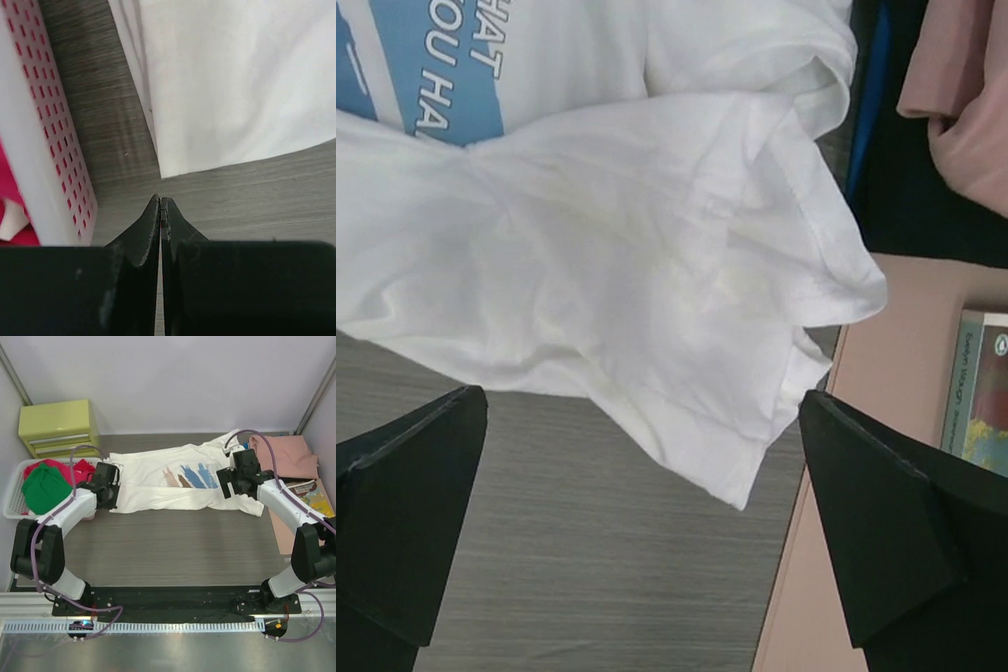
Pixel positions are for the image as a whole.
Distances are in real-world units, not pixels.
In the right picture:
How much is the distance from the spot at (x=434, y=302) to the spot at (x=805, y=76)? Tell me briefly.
18.6 centimetres
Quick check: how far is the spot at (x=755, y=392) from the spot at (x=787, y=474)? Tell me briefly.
Approximately 6.1 centimetres.
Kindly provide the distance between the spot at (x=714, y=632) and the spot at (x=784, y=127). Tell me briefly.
They're about 26.5 centimetres apart.
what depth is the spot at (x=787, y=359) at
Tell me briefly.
About 26.8 centimetres from the camera.
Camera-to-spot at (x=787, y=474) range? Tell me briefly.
29.7 centimetres from the camera.
